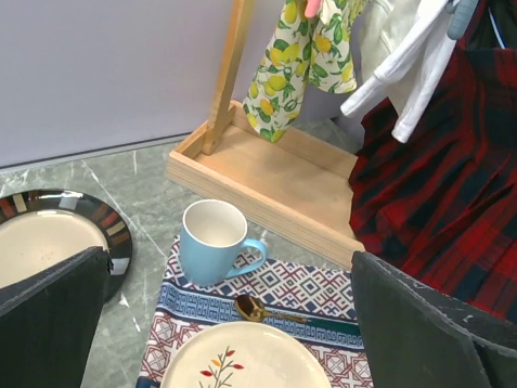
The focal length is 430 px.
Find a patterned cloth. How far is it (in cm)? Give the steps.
Pixel: (308, 51)
Endpoints: (278, 24), (350, 55)
Size in pixels = sqrt((350 - 278)^2 + (55 - 24)^2) = 78 px
Real size: about 9.0 cm
Depth = focal length * real size / size in pixels = 430 * 9.0 / 78 = 49.6 cm
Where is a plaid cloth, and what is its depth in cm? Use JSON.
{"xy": [467, 206], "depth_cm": 49.2}
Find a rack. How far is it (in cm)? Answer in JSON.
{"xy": [288, 183], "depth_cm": 79.1}
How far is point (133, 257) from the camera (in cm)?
60.4
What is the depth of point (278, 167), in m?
0.818
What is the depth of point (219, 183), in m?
0.689
